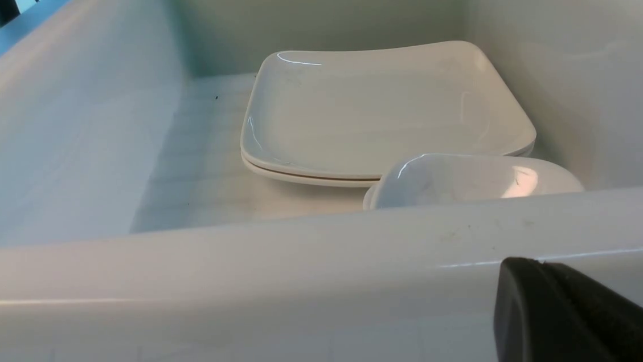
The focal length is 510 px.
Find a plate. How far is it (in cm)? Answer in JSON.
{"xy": [352, 110], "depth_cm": 48.8}
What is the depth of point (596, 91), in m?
0.360
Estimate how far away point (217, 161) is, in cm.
44.1
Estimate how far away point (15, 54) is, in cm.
27.4
